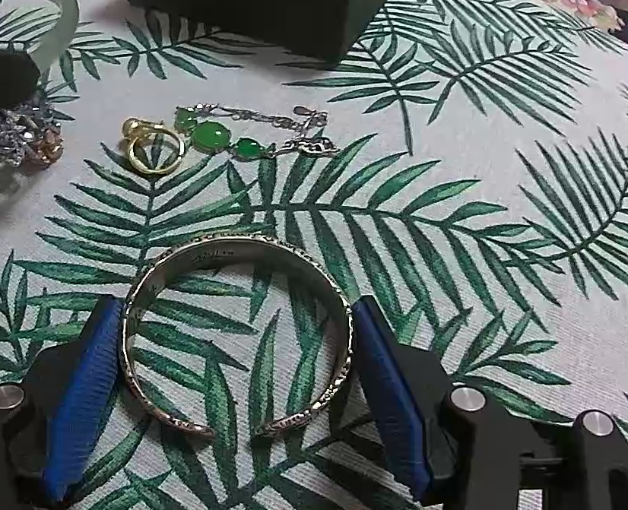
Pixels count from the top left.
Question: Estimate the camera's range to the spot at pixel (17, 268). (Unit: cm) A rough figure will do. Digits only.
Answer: 13

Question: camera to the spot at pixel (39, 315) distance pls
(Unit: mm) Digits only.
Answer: 120

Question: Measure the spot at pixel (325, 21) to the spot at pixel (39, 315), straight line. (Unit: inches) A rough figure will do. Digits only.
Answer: 6

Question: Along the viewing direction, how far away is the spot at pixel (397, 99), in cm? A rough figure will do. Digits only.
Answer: 19

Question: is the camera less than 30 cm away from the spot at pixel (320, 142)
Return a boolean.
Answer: true

